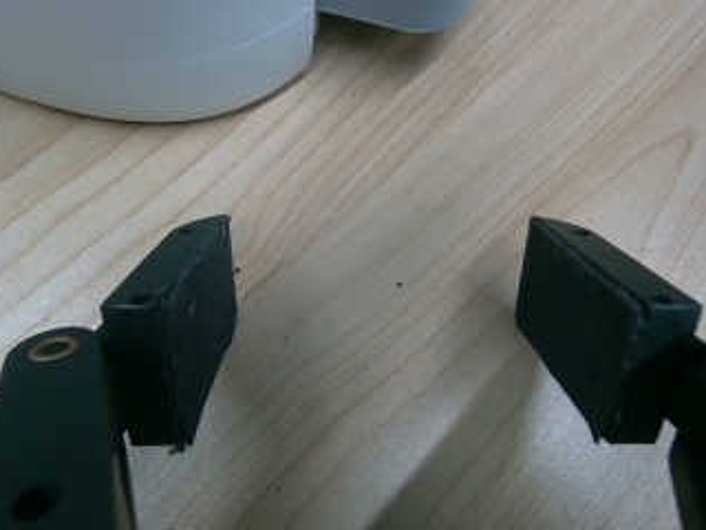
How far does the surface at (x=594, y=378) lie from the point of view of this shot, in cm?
6.9
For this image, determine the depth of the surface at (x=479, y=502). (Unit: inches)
3.6
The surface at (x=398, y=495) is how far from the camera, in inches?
3.6
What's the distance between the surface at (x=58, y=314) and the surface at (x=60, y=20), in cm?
6.4
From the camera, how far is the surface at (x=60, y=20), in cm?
10.1
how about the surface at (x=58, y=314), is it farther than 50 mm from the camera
yes
